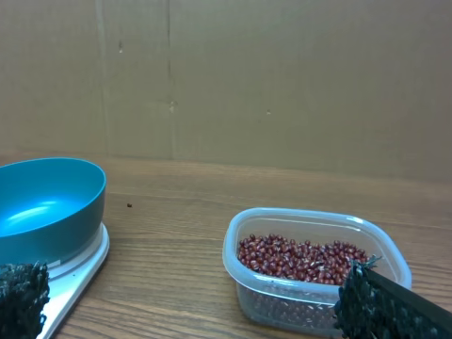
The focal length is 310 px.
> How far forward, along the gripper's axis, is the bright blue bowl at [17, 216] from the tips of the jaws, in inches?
about 9.7 in
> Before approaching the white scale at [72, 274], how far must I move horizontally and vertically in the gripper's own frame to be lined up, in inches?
5.3 in to the left; 6.5 in down
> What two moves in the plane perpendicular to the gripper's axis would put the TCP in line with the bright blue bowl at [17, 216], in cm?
22.7 cm to the left; 14.1 cm down
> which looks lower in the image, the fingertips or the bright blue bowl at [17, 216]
the fingertips
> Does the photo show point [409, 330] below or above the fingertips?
below
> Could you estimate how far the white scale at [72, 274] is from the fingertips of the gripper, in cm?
about 27.3 cm
